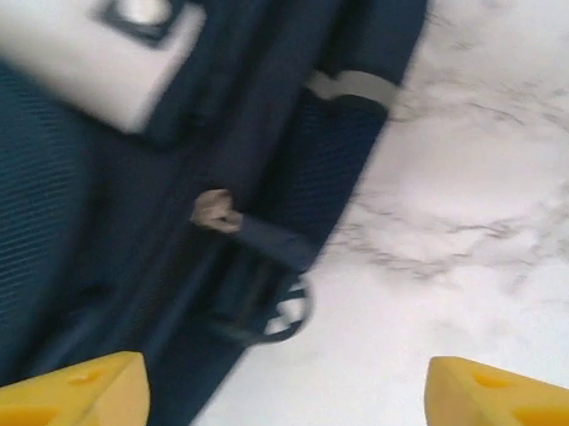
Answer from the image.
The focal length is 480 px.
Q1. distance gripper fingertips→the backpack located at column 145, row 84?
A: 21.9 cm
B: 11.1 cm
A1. B

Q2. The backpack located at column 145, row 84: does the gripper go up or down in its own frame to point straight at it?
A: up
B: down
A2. A

